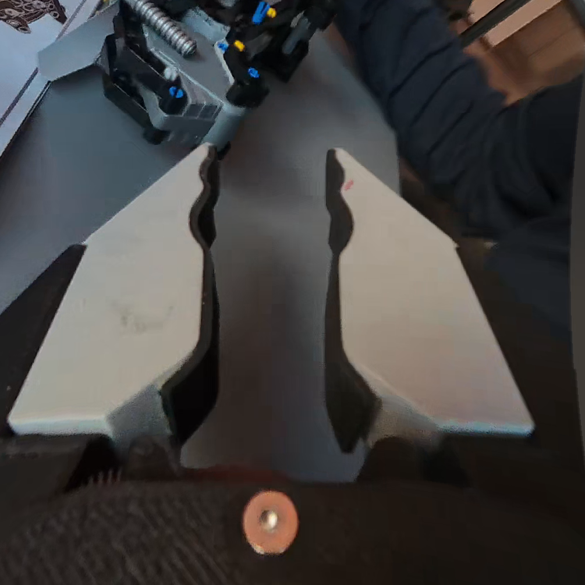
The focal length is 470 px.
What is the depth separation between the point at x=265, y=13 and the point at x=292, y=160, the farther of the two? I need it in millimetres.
86
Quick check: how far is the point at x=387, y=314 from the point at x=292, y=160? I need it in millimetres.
209
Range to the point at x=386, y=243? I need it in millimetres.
95
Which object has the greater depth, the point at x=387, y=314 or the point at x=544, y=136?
point at x=544, y=136
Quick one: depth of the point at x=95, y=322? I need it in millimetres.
79
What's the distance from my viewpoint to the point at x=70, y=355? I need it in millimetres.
74
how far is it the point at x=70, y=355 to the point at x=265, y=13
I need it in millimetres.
176
